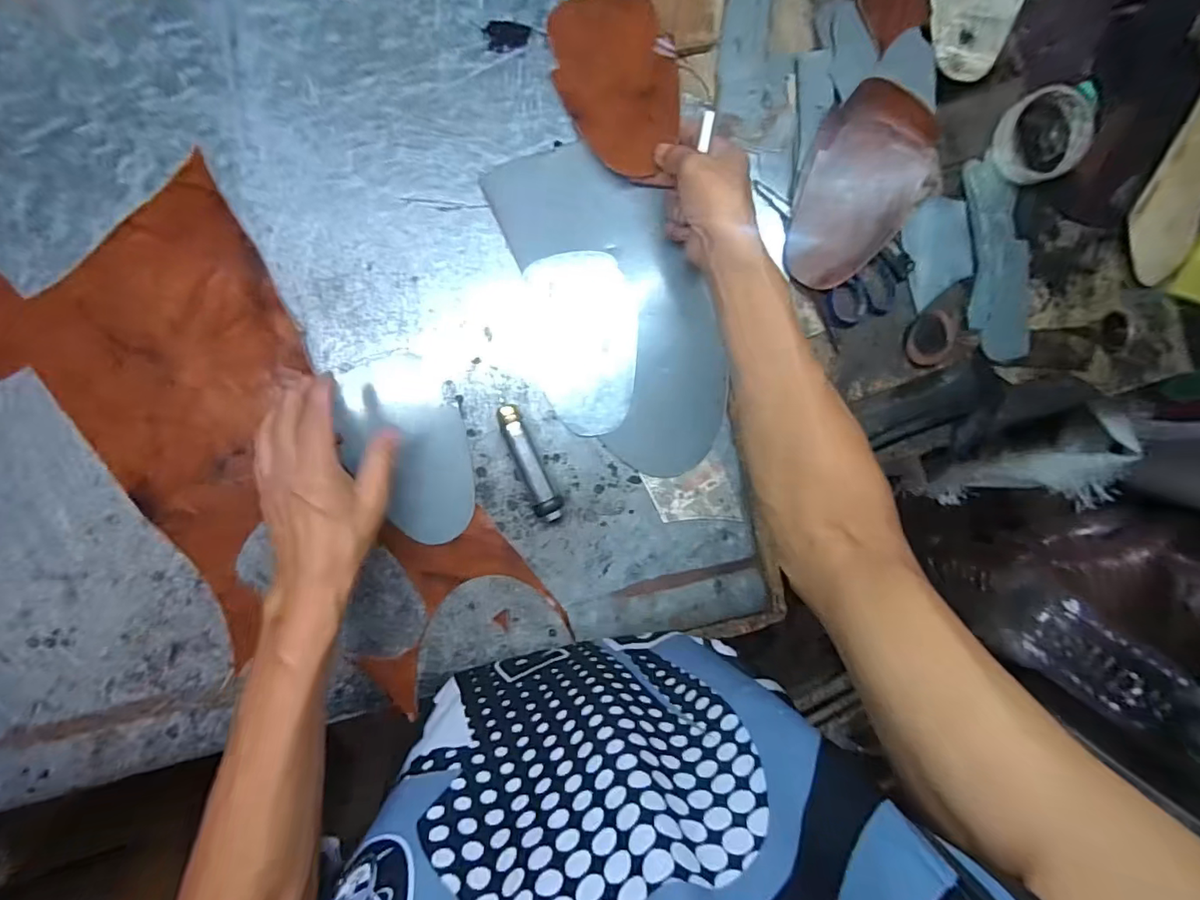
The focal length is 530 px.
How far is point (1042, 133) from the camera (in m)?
0.524
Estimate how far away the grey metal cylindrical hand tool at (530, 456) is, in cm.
46.8
